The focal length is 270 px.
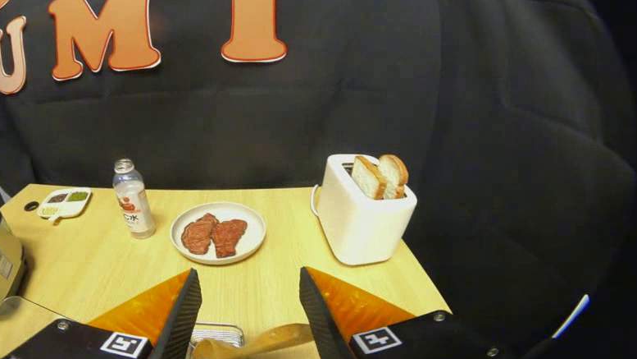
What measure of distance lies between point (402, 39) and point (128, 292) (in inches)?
38.38

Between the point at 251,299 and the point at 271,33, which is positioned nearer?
the point at 251,299

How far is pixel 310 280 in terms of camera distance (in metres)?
0.138

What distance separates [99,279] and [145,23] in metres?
0.690

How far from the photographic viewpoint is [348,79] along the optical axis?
0.691 metres

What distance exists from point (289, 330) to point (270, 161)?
626 mm

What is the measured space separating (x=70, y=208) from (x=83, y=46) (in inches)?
20.63

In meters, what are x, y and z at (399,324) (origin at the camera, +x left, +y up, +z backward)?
(-0.036, -0.062, -0.083)

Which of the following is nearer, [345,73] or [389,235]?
[389,235]

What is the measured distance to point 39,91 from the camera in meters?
0.404

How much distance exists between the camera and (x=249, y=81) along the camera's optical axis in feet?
2.046

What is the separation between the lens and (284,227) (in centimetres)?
58.3

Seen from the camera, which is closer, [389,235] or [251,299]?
[251,299]

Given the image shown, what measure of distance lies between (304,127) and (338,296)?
0.655 meters

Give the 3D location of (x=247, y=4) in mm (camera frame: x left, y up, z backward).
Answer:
(146, 503, -513)

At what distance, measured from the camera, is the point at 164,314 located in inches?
3.46

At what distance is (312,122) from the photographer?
0.730 meters

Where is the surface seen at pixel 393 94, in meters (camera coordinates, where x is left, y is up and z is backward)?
(-0.241, 0.278, -0.746)

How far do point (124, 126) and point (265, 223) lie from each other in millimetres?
501

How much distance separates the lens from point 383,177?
1.449ft

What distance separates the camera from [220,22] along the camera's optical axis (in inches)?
20.33
